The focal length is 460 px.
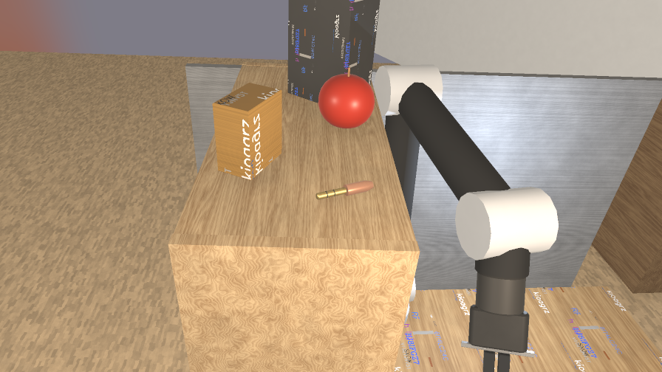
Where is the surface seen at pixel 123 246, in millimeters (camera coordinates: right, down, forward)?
(-1066, 312, 2367)

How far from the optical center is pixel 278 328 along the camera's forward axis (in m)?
0.422

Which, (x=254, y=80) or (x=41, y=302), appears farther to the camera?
(x=41, y=302)

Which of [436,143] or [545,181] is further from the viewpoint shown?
[545,181]

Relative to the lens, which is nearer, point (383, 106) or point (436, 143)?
point (436, 143)

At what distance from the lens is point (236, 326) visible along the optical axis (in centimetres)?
41.9

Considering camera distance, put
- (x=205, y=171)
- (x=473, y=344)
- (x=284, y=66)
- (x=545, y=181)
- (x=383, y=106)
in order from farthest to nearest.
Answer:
1. (x=545, y=181)
2. (x=383, y=106)
3. (x=284, y=66)
4. (x=473, y=344)
5. (x=205, y=171)

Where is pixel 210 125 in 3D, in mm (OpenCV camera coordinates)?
(-268, -134, 1029)

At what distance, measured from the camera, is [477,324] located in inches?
25.73

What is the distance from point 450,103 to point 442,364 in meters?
0.580

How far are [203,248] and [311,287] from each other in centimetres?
9.6

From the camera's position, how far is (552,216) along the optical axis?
614 millimetres

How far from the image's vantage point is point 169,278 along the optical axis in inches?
86.67

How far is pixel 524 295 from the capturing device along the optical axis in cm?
63.4

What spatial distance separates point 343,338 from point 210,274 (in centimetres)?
14.0

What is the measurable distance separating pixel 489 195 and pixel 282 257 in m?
0.356

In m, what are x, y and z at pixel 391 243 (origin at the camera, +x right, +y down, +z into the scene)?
(0.050, 0.047, 0.382)

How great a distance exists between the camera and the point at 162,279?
219.5cm

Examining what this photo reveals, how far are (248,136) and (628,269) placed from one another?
8.271 ft

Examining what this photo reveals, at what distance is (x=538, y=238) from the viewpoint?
61.3 cm

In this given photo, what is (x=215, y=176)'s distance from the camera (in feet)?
1.478

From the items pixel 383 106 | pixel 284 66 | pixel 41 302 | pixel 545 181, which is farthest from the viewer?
pixel 41 302

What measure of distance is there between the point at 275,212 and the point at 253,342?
5.01 inches
